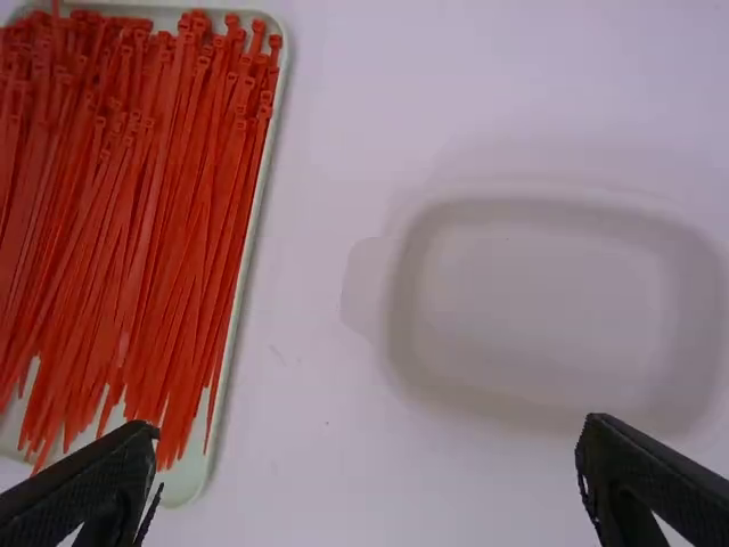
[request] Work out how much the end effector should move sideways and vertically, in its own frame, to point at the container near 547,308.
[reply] right by 11.4 centimetres, down by 6.8 centimetres
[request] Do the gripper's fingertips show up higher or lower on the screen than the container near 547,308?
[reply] lower
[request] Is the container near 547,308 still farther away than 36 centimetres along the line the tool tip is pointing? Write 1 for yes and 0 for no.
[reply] 0
